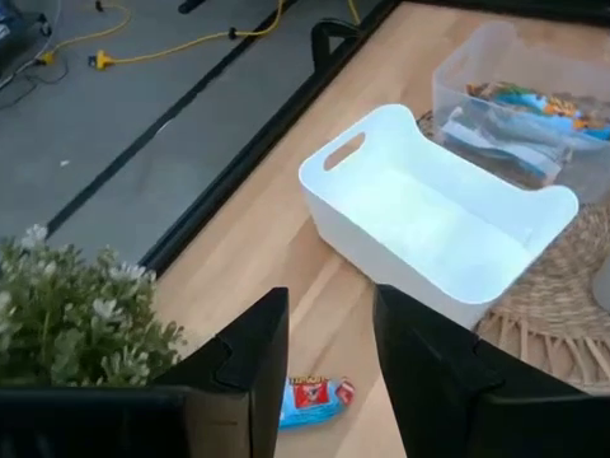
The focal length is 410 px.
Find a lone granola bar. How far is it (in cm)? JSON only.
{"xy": [314, 400], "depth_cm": 32.2}
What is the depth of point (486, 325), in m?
0.354
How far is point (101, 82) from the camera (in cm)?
256.4
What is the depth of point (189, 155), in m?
2.014
